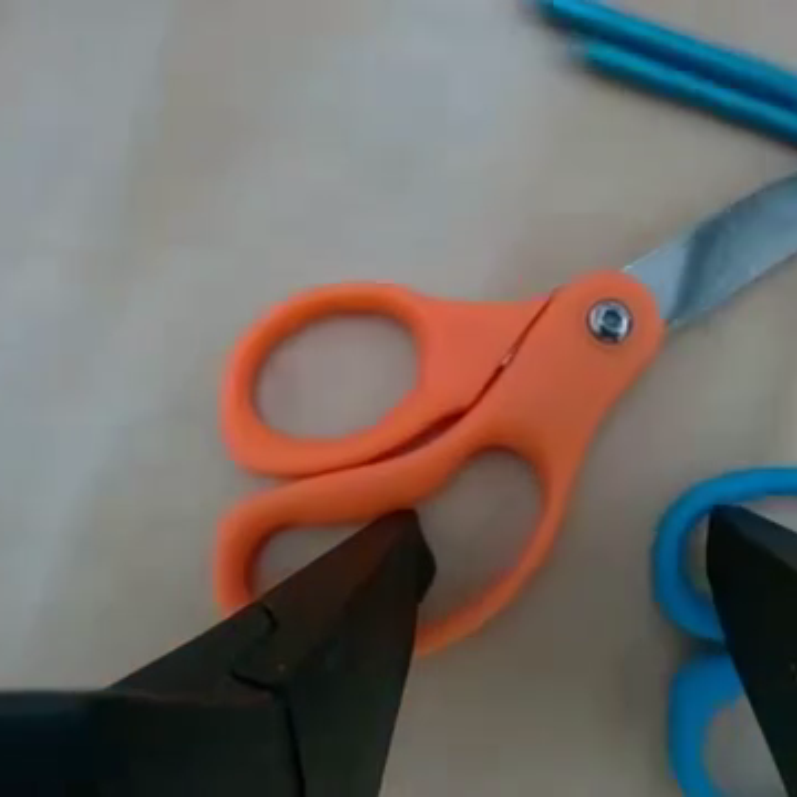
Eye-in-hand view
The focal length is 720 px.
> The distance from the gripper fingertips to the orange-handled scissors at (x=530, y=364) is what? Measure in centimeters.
2.7cm away.
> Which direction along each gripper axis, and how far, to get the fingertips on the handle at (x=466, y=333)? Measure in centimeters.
1.3cm left, 3.1cm up and 0.1cm forward to reach the handle at (x=466, y=333).
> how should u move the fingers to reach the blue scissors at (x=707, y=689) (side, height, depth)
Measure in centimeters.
Move 2.1cm right, 1.6cm down and 1.6cm back.
